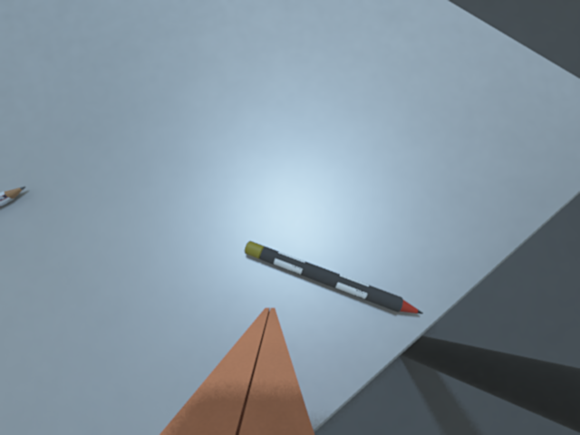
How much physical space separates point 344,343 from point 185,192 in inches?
7.63

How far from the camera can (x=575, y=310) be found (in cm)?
96.3

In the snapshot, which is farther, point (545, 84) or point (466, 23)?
point (466, 23)

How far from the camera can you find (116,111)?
0.872 ft

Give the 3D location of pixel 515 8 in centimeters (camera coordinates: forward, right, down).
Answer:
(172.6, 168.4, -156.2)

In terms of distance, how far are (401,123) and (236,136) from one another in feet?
0.595

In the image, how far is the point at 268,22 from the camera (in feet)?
1.059

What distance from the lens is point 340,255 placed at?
0.657 ft

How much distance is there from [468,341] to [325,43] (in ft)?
3.833

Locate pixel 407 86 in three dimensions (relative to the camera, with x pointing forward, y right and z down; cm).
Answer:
(27.3, 13.9, -15.5)

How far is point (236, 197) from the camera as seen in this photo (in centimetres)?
22.3

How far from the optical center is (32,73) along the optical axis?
0.292m

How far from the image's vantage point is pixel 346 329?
179mm

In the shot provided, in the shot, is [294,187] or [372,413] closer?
[294,187]

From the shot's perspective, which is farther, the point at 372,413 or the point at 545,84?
the point at 372,413

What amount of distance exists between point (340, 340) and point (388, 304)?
46mm

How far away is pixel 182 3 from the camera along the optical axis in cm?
34.3
